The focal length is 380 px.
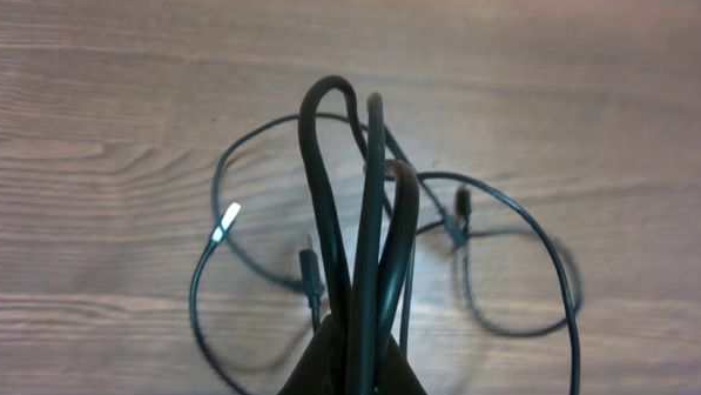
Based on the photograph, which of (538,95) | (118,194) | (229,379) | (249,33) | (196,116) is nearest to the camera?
(229,379)

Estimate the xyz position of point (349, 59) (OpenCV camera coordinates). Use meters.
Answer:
(-0.001, -0.134, 0.373)

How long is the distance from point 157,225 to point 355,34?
10.01 inches

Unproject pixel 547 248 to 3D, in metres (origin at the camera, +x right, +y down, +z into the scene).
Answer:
(0.185, 0.048, 0.352)

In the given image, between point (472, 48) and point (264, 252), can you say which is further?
point (472, 48)

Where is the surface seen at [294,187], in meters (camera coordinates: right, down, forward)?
(-0.049, -0.009, 0.337)

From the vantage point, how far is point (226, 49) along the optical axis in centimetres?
36.0

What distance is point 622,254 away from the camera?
360 mm

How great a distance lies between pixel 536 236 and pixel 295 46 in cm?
29.2

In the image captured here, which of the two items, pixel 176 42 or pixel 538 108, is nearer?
pixel 176 42

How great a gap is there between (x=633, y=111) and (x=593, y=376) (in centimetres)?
27.8

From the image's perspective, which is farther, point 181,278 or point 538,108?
point 538,108

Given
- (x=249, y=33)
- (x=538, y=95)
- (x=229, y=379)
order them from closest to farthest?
(x=229, y=379)
(x=249, y=33)
(x=538, y=95)

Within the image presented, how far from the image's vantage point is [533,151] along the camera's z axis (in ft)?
1.230

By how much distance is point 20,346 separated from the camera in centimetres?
28.4

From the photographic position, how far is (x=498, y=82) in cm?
38.8

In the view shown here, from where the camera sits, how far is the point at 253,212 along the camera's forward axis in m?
0.327

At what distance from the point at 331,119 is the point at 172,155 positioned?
143mm

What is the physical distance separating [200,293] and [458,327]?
217 millimetres

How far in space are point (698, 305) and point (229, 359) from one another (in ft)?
1.432

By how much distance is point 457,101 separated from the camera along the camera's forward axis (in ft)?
1.238

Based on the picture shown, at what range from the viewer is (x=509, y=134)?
1.233ft

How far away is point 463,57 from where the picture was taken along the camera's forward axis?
15.37 inches
